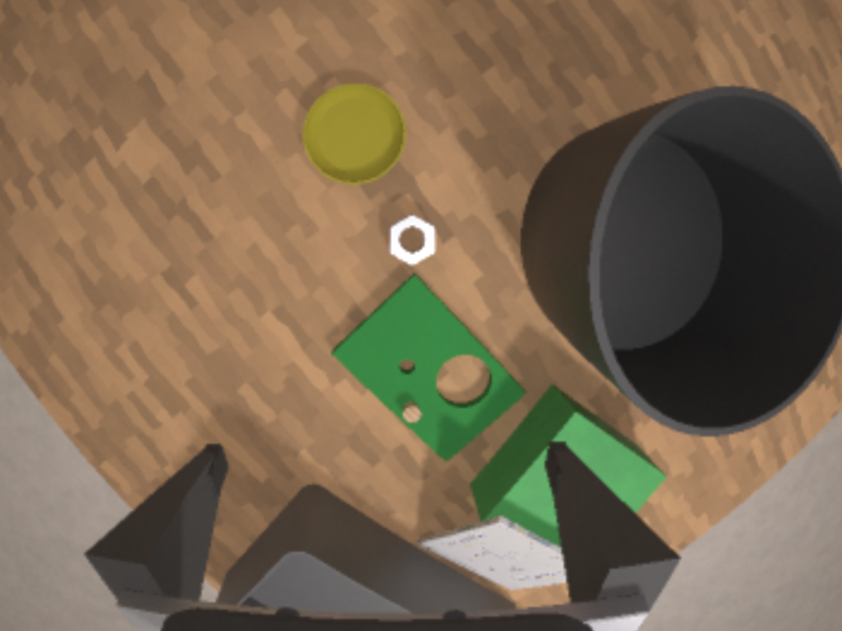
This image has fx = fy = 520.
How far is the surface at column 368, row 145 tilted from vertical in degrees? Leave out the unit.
90
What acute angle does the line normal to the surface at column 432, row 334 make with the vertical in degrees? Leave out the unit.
0
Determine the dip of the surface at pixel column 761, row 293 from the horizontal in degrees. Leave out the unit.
88
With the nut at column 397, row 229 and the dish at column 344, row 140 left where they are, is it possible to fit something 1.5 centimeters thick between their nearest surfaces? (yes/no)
Yes
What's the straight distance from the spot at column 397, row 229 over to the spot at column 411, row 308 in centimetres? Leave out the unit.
5.0
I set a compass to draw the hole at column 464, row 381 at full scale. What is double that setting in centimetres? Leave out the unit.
3.7
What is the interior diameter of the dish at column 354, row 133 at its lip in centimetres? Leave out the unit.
5.9
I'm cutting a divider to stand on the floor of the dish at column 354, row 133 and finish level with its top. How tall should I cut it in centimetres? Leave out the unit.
0.8
